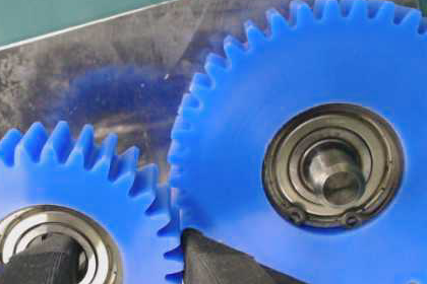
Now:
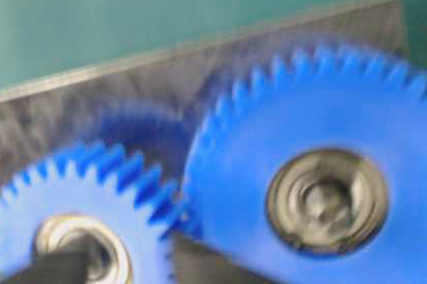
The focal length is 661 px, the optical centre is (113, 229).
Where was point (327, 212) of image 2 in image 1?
[334, 179]
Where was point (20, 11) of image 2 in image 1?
out of view
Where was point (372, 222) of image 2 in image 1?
[385, 189]
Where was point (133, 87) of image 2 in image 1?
[114, 47]
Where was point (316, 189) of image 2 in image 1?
[320, 153]
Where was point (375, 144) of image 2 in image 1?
[386, 101]
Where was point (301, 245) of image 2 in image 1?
[304, 218]
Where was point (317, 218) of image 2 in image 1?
[322, 186]
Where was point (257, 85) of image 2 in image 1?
[252, 38]
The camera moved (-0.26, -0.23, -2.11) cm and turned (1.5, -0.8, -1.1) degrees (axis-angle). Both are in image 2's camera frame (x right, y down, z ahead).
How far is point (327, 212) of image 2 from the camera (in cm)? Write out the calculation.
Match in image 1: (334, 179)
Lens distortion: small
Corrected for the turn = (334, 179) rotated by (-1.5, 0.8, 1.1) degrees = (345, 201)
Parallax in x = 345 - 327 = 18 px
Pixels from centre = 345 - 113 = 232 px
Depth = (focal length * move right - pixels from centre * move ahead) / parallax = (661 * (-0.26) - 232 * (-2.11)) / 18 = (-171.86 - (-489.52)) / 18 = 317.66 / 18 = 17.6 cm
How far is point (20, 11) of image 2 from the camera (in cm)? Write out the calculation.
Match in image 1: out of view, so can't triangulate
Depth ~ 24.3 cm
